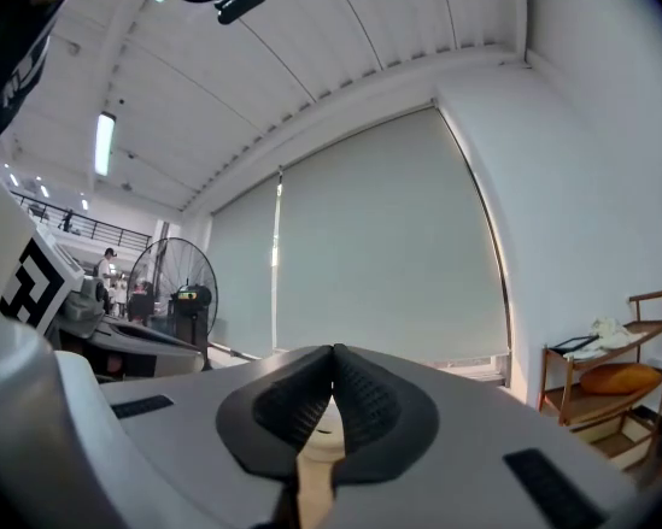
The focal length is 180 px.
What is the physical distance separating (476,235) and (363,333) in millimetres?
1059

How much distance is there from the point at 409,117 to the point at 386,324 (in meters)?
1.92

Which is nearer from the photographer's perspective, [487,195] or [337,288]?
[487,195]

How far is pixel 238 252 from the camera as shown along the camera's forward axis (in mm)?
2408

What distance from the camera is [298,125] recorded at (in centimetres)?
175.3

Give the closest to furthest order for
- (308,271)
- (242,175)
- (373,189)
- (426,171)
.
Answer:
1. (426,171)
2. (373,189)
3. (308,271)
4. (242,175)

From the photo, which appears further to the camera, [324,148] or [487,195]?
[324,148]

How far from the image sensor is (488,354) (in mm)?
871

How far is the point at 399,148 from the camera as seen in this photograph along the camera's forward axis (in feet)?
4.63

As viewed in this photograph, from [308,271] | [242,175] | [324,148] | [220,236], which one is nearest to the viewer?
[308,271]

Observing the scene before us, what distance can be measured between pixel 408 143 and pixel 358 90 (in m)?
0.77

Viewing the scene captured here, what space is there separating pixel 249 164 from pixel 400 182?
2.09 metres

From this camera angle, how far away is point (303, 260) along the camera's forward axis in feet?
5.71

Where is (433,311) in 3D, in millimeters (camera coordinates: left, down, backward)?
(-673, 318, -1104)

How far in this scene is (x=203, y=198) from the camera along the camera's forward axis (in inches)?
115.50

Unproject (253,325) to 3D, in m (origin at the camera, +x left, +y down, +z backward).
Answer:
(0.882, 0.713, -1.978)

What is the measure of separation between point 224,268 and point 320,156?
2067 millimetres

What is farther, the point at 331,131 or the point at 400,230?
the point at 331,131

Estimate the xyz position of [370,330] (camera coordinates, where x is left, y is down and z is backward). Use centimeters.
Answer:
(-28.9, 48.9, -129.6)

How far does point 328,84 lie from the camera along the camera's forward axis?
4.768ft

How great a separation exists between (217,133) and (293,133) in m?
1.13

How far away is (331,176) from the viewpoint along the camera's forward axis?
5.777 ft

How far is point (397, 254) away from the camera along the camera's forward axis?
1.29m
